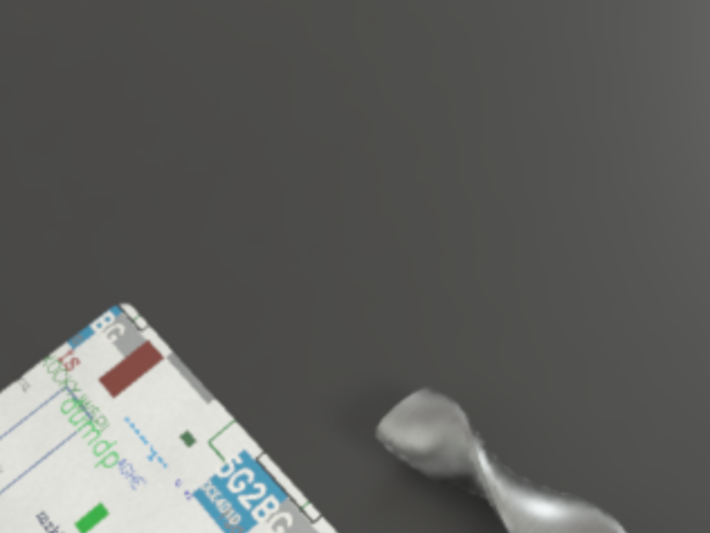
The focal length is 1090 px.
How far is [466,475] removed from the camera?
0.168 metres

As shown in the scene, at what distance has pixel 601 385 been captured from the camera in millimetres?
179

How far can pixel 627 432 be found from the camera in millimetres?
173

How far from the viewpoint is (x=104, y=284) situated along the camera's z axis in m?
0.225

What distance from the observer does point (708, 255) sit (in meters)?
0.188
